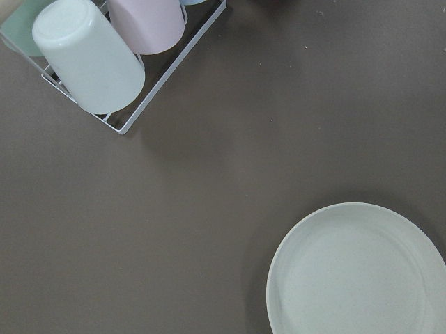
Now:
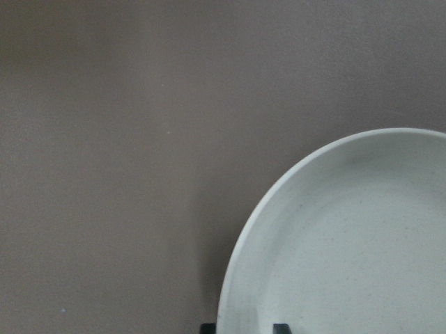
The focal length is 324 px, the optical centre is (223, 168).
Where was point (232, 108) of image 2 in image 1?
[277, 184]
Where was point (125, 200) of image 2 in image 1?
[226, 227]
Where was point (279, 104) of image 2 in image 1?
[301, 182]
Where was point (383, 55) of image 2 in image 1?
[359, 156]
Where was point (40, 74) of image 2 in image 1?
[188, 165]
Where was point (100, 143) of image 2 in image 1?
[215, 199]
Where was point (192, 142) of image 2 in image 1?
[257, 200]
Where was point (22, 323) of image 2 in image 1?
[182, 278]
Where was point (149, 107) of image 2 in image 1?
[237, 182]
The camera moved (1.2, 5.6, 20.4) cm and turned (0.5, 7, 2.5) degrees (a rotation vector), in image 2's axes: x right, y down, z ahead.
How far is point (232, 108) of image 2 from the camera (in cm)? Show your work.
Match in image 1: (277, 184)
Lens distortion: small
Corrected for the turn = (277, 184) rotated by (-0.5, -7, -2.5) degrees = (238, 185)
Parallax in y = 185 - 108 = 77 px
Pixels from centre = 185 - 168 = 17 px
Depth = (focal length * move down - pixels from centre * move ahead) / parallax = (324 * 5.6 - 17 * 20.4) / 77 = (1814.4 - 346.8) / 77 = 1467.6 / 77 = 19.1 cm
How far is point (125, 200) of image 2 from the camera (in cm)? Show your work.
Match in image 1: (226, 227)
Lens distortion: small
Corrected for the turn = (226, 227) rotated by (-0.5, -7, -2.5) degrees = (189, 231)
Parallax in x = 189 - 125 = 64 px
Pixels from centre = 189 - 223 = -34 px
Depth = (focal length * move right - pixels from centre * move ahead) / parallax = (324 * 1.2 - (-34) * 20.4) / 64 = (388.8 - (-693.6)) / 64 = 1082.4 / 64 = 16.9 cm
